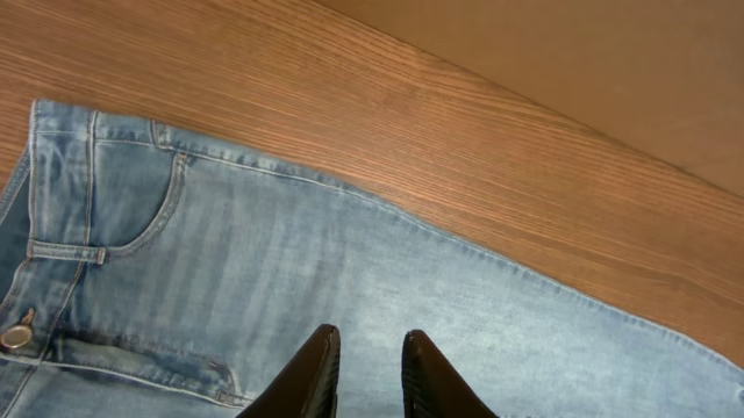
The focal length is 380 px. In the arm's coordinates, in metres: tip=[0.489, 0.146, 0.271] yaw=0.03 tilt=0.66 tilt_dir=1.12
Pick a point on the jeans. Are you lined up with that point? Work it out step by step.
Jeans: at (190, 249)
Going straight down, the gripper lands at: (270, 278)
Gap right in the picture ≈ -0.071 m
Gap up in the picture ≈ 0.026 m
Picture right, in the arm's axes = (cos(yaw), sin(yaw)) = (cos(0.03), sin(0.03)) = (1.000, 0.030)
Picture up, in the arm's axes = (-sin(yaw), cos(yaw)) = (-0.030, 1.000)
Move = gap right · picture right + gap up · picture up = -0.071 · (1.000, 0.030) + 0.026 · (-0.030, 1.000) = (-0.072, 0.024) m
Goal = tip + move = (0.489, 0.146) + (-0.072, 0.024) = (0.417, 0.170) m
Distance to move = √((-0.072)² + 0.024²) = 0.076 m
Lined up (within 0.02 m)? 0.076 ≥ 0.02, so no
